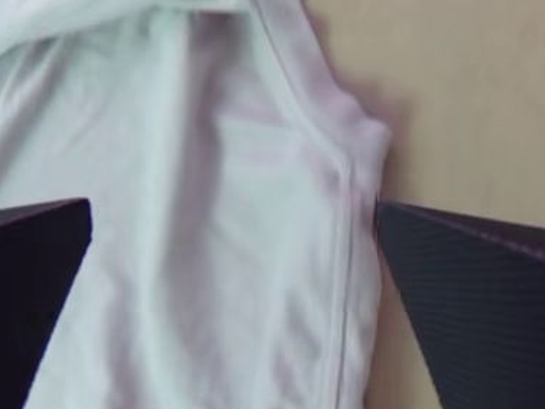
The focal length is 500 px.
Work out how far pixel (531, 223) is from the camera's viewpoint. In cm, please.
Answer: 19.5 cm.
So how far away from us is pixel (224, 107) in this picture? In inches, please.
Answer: 8.9 in.
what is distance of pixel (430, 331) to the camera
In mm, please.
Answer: 98 mm.
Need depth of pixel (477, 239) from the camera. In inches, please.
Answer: 3.0 in.
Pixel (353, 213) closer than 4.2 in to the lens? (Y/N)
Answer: N.
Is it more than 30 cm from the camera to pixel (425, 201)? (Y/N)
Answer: N.
